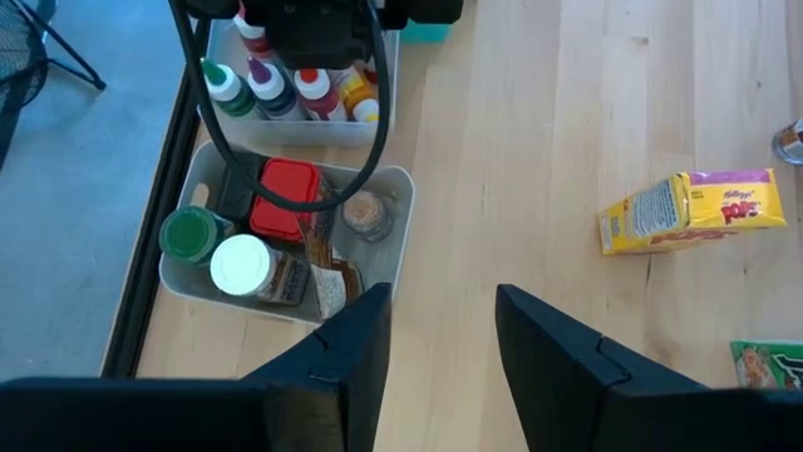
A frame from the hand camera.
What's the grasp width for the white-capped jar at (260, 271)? 3.9 centimeters
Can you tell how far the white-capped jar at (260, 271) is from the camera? 29.2 centimeters
